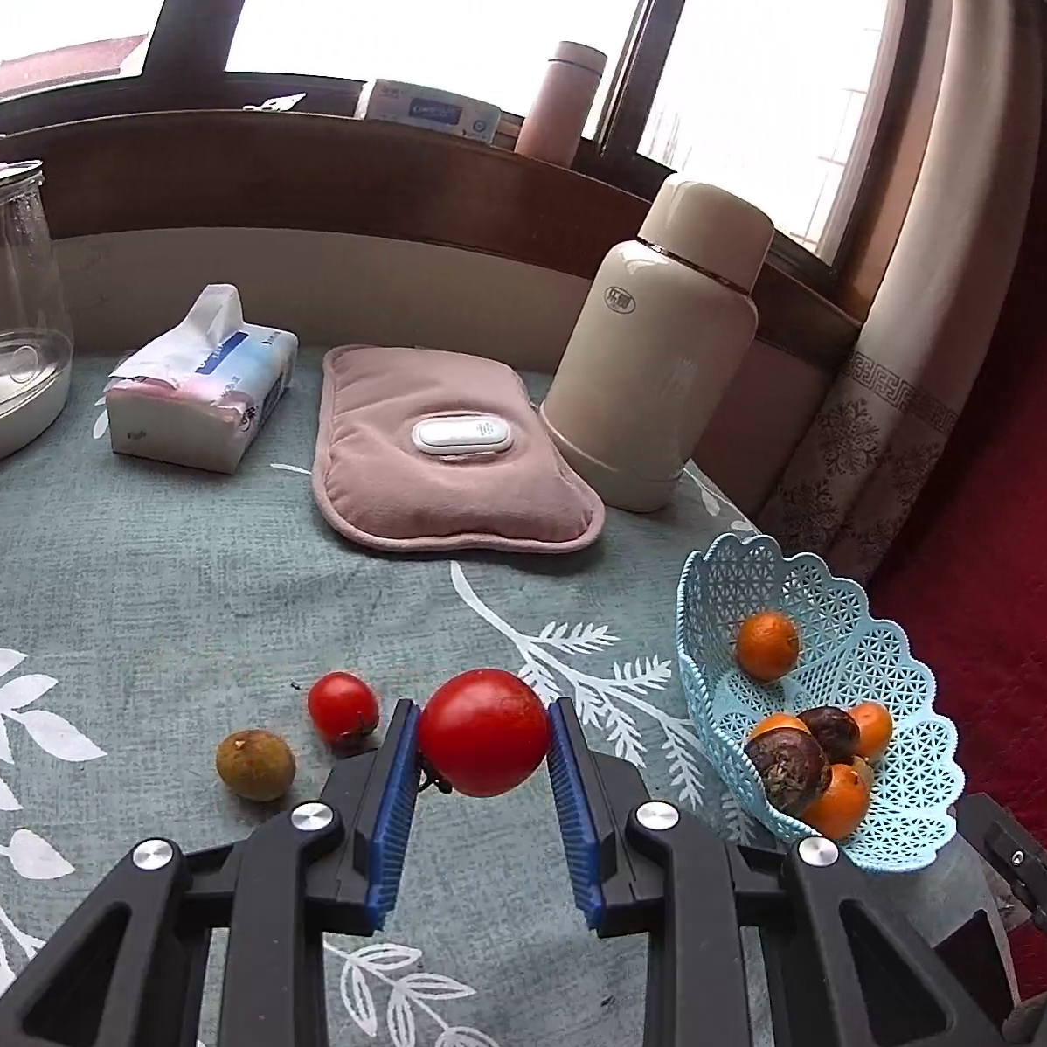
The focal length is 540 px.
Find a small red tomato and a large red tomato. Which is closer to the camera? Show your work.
Small red tomato: at (340, 703), depth ≈ 18.6 cm
Large red tomato: at (481, 730), depth ≈ 10.7 cm
Compare the depths: 10.7 < 18.6
Answer: large red tomato
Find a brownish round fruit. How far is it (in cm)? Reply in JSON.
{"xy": [254, 763], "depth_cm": 16.0}
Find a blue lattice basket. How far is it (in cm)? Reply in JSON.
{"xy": [901, 663], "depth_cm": 27.3}
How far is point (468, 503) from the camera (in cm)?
28.6
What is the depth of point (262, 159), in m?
0.330
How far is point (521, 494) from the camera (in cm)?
29.7
